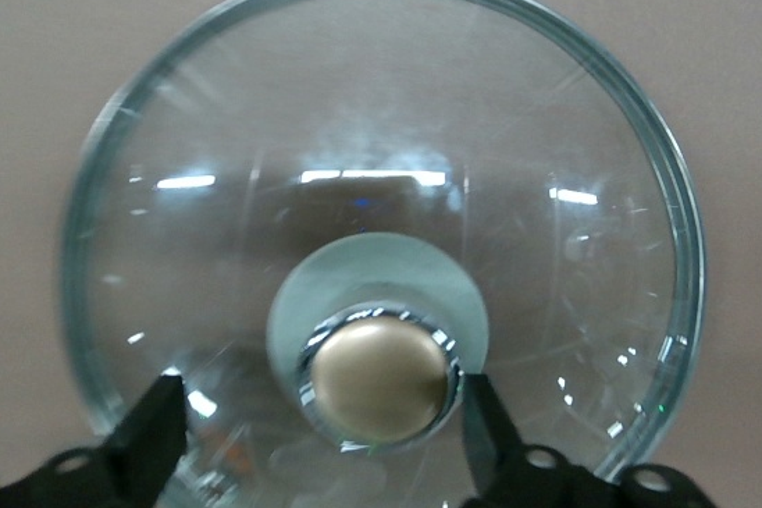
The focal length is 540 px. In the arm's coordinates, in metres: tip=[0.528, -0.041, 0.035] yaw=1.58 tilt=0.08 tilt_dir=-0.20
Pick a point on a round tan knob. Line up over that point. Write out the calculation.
Round tan knob: pixel (380, 369)
Spot straight below the gripper: (325, 392)
Offset right in the picture: about 0.016 m
Offset up in the picture: about 0.020 m
Picture right, in the arm's axes = (cos(yaw), sin(yaw)) = (cos(1.58), sin(1.58)) = (-0.009, 1.000)
Picture up, in the arm's axes = (-sin(yaw), cos(yaw)) = (-1.000, -0.009)
Move = offset right * picture right + offset up * picture up = 0.016 * (-0.009, 1.000) + 0.020 * (-1.000, -0.009) = (-0.020, 0.016) m
Target = tip + move = (0.528, -0.041) + (-0.020, 0.016) = (0.508, -0.025) m
Distance to move = sqrt((-0.020)^2 + 0.016^2) = 0.026 m
Lined up already (within 0.02 m)? 0.026 >= 0.02, so no
